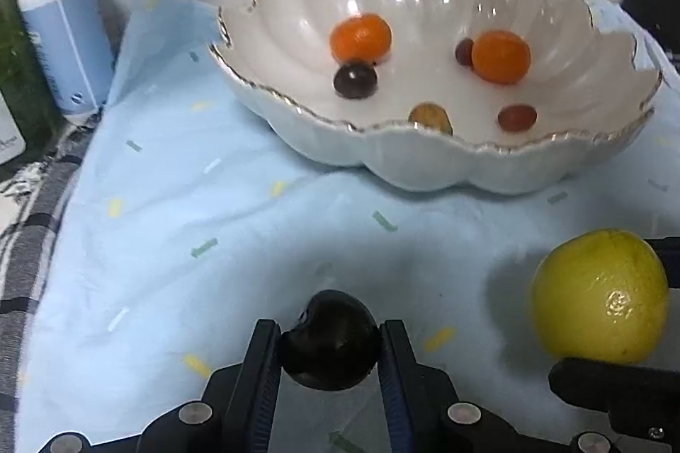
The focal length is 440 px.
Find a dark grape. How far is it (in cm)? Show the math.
Pixel: (355, 81)
Opposite edges: (333, 81), (377, 81)
Apparent span = 377 - 333 = 44 px
True span: about 2.9 cm
Depth = focal length * true span / apparent span = 440 * 2.9 / 44 = 29.0 cm
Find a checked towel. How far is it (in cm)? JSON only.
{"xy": [1, 278], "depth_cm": 19.2}
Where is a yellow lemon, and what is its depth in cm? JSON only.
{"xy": [599, 296], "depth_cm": 10.3}
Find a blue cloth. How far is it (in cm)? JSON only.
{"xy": [206, 221], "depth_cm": 21.8}
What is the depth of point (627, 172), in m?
0.234
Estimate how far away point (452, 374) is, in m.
0.160
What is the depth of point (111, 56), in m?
0.295
